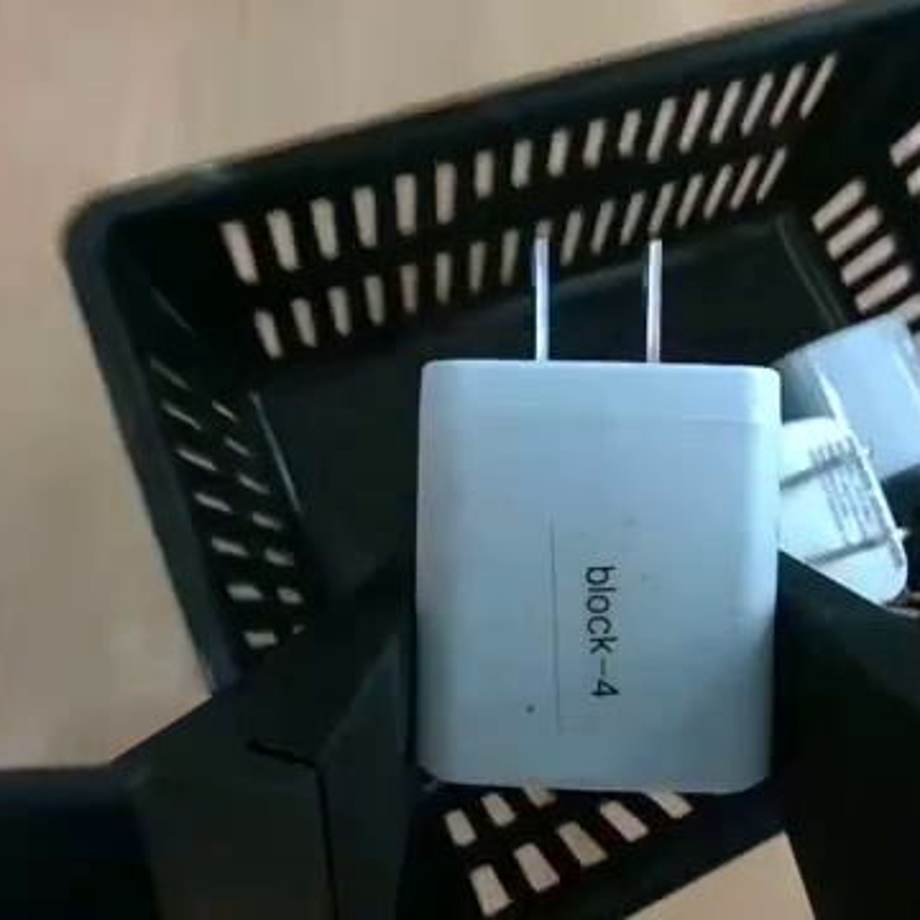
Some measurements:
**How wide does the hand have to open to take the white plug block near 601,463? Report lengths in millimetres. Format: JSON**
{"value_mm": 39}

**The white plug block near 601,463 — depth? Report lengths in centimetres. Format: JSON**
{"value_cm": 9.0}

